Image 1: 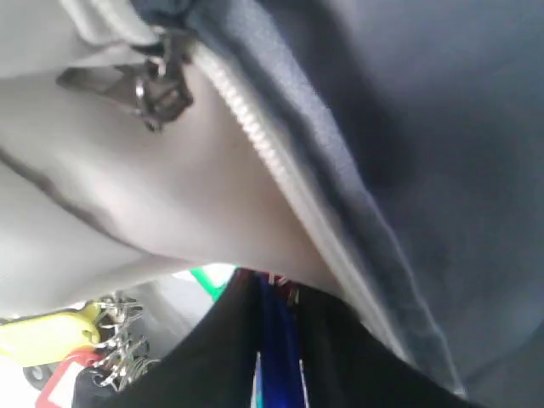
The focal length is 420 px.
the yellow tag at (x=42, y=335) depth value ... 181 mm
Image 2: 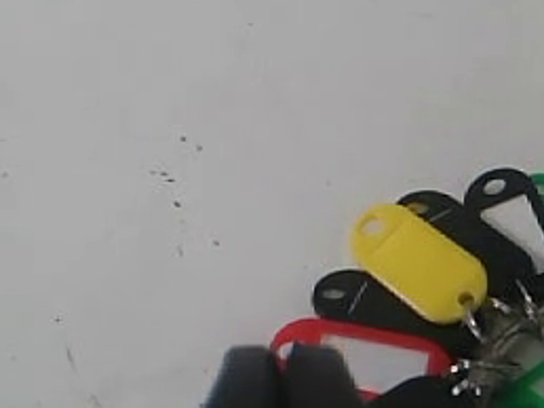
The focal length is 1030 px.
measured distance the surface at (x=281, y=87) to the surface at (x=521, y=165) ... 84 mm
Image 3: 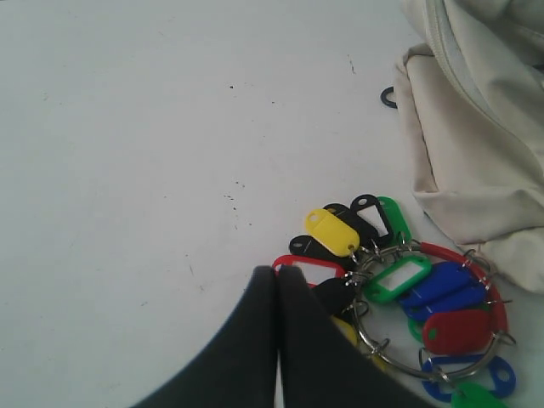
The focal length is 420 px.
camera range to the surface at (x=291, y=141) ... 371 mm
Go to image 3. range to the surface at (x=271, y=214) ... 310 mm
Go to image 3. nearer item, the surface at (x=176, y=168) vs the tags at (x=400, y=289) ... the tags at (x=400, y=289)
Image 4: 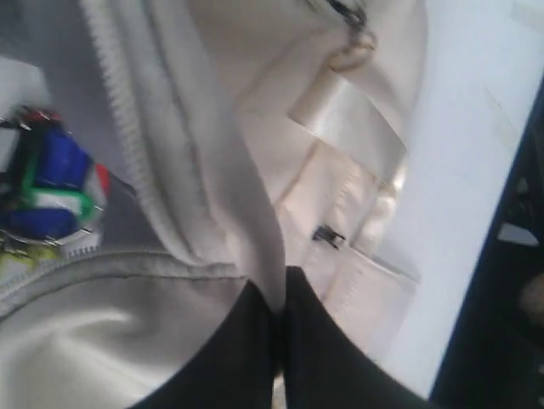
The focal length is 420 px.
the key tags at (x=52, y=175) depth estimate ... 275 mm
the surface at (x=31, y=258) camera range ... 276 mm
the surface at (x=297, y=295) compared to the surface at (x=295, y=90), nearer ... the surface at (x=297, y=295)
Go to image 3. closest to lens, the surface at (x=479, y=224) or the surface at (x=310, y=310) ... the surface at (x=310, y=310)
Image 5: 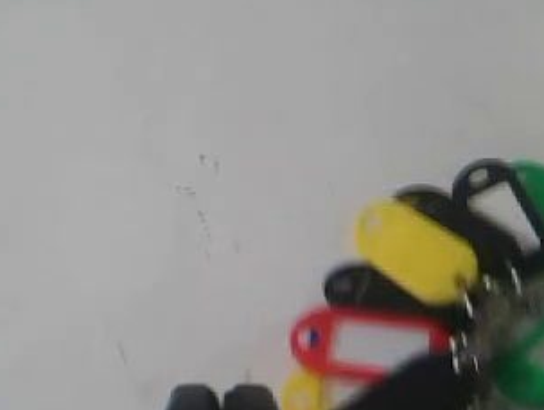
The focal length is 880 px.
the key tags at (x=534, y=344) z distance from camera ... 257 mm
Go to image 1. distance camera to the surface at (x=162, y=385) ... 64 mm
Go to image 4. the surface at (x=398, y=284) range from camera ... 378 mm
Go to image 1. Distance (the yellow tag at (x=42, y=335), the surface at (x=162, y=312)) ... 50 mm
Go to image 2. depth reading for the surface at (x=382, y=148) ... 328 mm
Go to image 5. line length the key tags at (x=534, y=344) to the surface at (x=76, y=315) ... 142 mm
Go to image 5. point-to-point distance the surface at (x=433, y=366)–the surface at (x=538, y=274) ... 49 mm
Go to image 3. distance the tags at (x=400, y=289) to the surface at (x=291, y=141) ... 168 mm
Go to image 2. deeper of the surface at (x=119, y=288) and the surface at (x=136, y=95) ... the surface at (x=136, y=95)
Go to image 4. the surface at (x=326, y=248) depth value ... 370 mm
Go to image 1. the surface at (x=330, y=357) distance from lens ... 73 mm
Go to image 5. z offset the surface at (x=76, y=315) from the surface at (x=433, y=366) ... 42 mm
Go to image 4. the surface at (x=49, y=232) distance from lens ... 277 mm
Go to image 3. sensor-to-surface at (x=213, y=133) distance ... 384 mm
